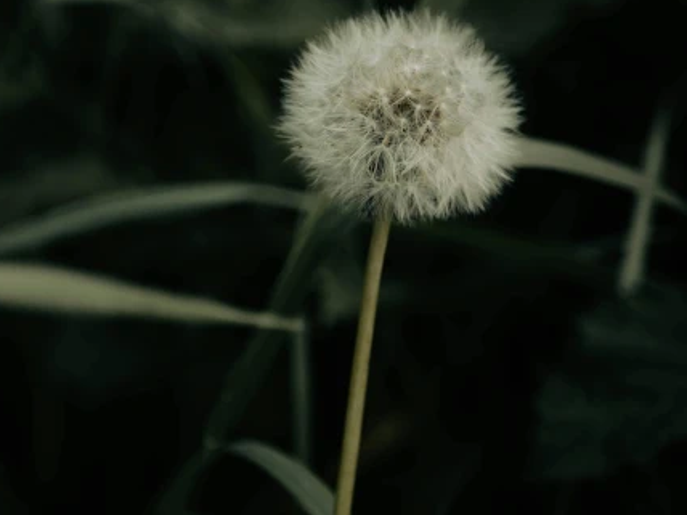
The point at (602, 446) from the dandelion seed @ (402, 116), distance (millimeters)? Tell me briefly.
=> About 125 mm apart.
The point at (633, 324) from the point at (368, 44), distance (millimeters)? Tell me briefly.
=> About 131 mm apart.
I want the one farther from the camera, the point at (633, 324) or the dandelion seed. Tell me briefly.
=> Probably the point at (633, 324).
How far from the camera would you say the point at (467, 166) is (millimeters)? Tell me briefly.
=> About 302 mm.
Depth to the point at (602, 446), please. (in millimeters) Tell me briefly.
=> I'd say 386 mm.
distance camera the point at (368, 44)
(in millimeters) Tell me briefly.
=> 308 mm or so.
